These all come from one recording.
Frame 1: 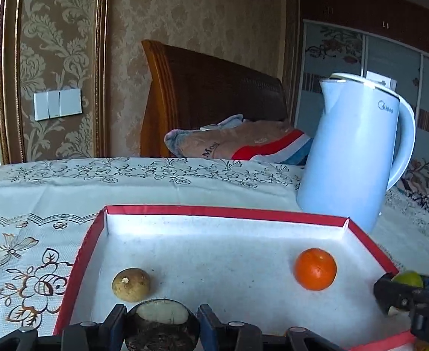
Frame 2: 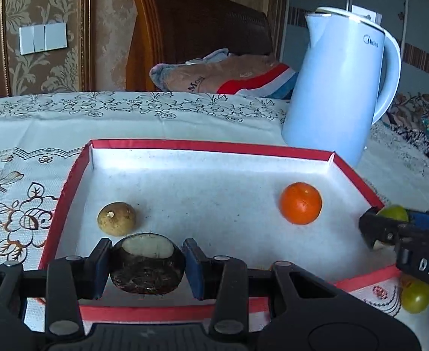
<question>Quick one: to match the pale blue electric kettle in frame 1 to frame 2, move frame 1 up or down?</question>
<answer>Up.</answer>
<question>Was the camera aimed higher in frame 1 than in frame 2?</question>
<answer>Yes.</answer>
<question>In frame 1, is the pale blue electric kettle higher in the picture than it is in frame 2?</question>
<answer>No.</answer>
